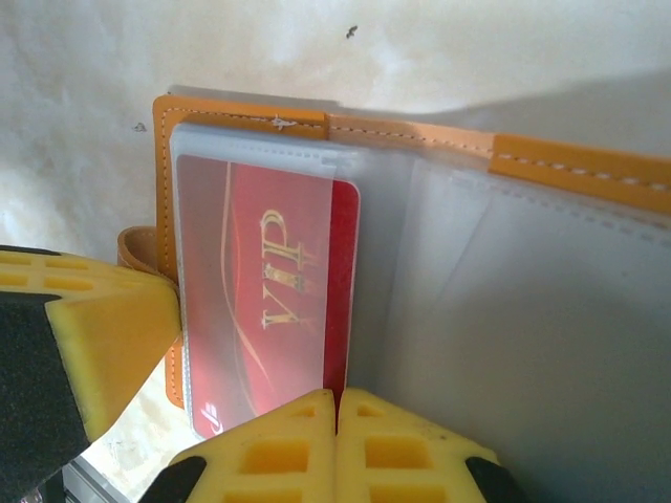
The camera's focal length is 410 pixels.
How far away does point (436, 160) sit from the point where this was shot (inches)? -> ~3.2 in
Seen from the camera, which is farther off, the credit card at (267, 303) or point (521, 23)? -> the credit card at (267, 303)
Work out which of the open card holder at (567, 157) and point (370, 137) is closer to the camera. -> the open card holder at (567, 157)
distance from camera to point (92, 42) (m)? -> ~0.132 m
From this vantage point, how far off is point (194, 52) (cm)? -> ~11.0 cm
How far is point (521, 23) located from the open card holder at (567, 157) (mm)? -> ~24 mm
